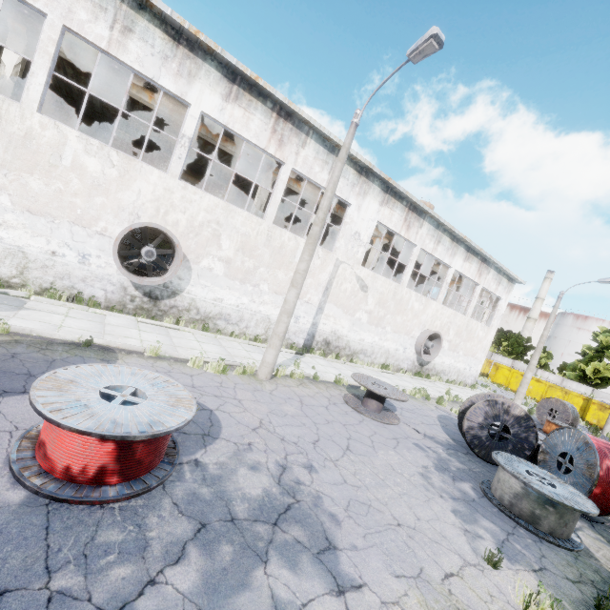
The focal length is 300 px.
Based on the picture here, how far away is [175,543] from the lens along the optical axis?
3.47 m

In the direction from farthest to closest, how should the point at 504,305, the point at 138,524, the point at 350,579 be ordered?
the point at 504,305 > the point at 350,579 > the point at 138,524

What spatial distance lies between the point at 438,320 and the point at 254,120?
675 inches

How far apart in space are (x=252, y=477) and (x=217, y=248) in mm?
9578

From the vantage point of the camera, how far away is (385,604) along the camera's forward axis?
3654mm

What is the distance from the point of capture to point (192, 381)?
7.79 meters

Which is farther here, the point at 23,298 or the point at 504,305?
the point at 504,305

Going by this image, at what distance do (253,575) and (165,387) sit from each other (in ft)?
9.62

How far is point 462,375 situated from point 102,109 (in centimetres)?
3331

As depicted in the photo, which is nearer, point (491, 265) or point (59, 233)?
point (59, 233)

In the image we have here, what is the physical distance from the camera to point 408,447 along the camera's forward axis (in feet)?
28.2

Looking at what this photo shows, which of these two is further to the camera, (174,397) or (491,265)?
(491,265)

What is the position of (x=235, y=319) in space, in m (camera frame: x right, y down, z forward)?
(-3.11, 0.67, 13.74)

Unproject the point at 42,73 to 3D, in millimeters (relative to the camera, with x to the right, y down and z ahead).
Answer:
(-7641, -6726, 8875)

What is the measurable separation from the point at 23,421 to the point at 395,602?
18.4 feet

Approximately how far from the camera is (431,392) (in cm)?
1797

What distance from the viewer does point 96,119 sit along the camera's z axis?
23.5 metres

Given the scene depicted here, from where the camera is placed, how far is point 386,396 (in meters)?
9.72

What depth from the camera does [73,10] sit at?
891 centimetres

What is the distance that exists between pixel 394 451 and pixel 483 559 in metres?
3.03

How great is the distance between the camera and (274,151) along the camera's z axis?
12.9 meters

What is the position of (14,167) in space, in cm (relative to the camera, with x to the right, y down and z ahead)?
(-859, -408, 903)

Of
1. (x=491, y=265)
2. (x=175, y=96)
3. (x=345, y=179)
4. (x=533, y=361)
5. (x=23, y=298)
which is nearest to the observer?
(x=23, y=298)
